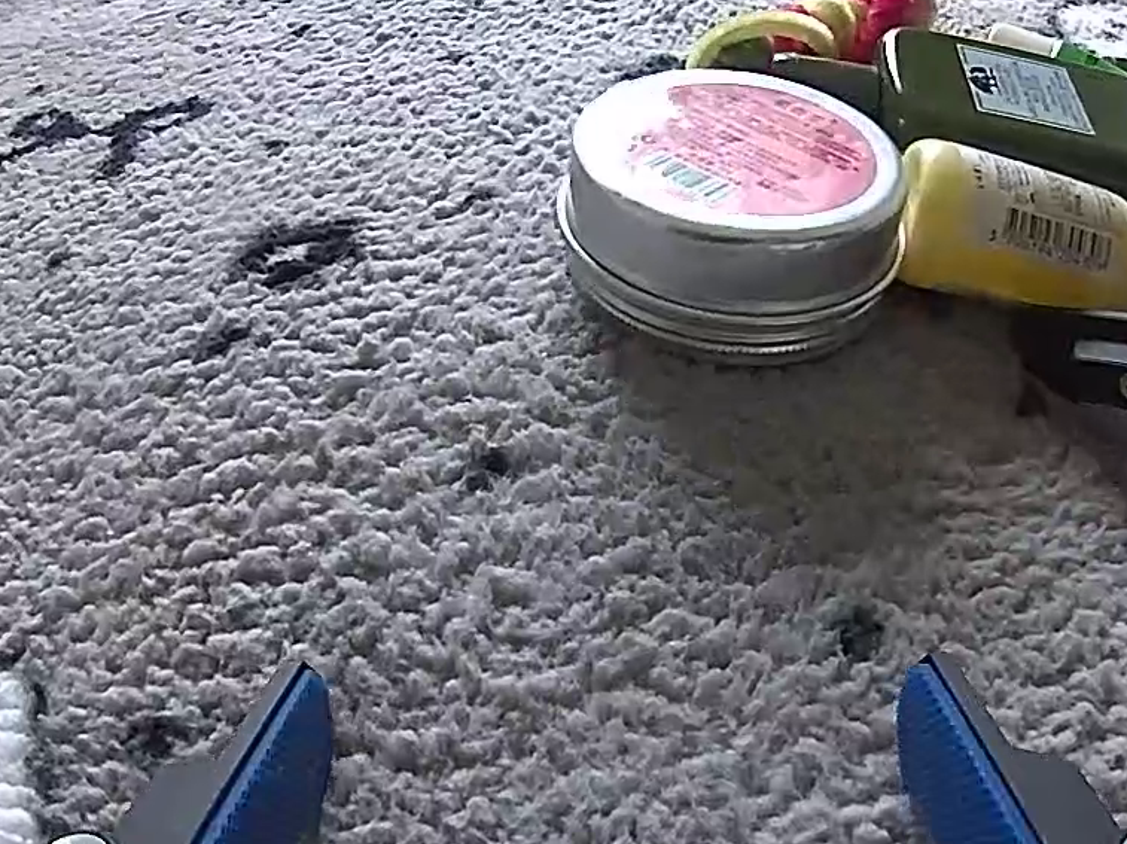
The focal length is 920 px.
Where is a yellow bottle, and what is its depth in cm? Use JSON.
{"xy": [995, 229], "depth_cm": 16.2}
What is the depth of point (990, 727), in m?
0.094
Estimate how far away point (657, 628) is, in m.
0.129
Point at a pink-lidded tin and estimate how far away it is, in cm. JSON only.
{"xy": [731, 210], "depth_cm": 15.1}
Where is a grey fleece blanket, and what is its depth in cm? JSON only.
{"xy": [61, 310], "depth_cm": 17.3}
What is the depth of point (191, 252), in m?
0.185
